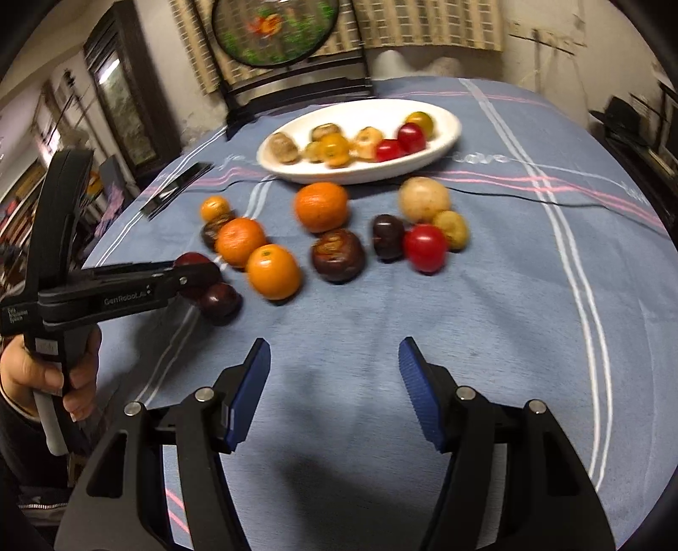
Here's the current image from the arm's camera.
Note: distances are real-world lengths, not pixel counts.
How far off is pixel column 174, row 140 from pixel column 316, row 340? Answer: roughly 1.713 m
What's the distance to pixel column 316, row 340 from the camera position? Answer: roughly 0.158 m
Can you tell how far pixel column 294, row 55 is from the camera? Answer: roughly 0.404 m
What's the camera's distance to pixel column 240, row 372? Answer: roughly 0.087 m
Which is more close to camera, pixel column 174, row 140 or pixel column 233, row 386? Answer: pixel column 233, row 386
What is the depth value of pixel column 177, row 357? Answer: roughly 0.173 m
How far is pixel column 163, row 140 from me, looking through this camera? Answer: roughly 1.175 m
